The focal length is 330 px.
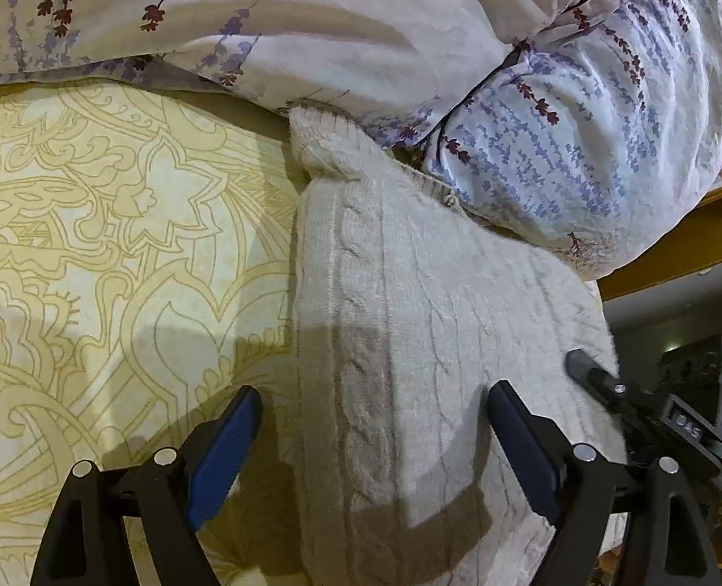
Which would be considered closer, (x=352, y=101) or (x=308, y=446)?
(x=308, y=446)

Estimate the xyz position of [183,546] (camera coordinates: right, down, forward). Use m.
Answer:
(-0.036, 0.049, 0.043)

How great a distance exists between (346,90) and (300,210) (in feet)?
0.205

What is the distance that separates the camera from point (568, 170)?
0.625 feet

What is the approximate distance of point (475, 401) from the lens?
0.121m

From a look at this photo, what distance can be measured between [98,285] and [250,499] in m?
0.097

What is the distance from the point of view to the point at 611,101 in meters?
0.143

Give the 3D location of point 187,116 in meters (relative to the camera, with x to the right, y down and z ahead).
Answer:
(-0.080, -0.081, 0.119)

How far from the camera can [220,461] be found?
0.076 m

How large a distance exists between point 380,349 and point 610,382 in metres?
0.144

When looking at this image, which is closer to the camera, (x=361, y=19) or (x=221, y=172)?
(x=361, y=19)

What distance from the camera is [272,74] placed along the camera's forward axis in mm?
118

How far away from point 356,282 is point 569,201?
205mm

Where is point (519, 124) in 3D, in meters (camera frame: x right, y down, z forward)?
(0.100, -0.109, 0.173)

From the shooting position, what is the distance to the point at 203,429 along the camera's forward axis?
0.082 m

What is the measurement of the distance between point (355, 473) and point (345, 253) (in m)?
0.080

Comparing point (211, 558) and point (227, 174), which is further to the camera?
point (227, 174)

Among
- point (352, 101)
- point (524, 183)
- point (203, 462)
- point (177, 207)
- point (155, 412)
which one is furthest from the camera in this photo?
point (524, 183)

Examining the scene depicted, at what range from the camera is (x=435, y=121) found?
180 millimetres

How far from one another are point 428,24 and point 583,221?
0.216 meters

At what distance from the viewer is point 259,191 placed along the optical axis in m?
0.140

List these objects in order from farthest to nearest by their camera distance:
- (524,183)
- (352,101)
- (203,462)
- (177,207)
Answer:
(524,183)
(352,101)
(177,207)
(203,462)

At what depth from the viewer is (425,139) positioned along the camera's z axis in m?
0.202
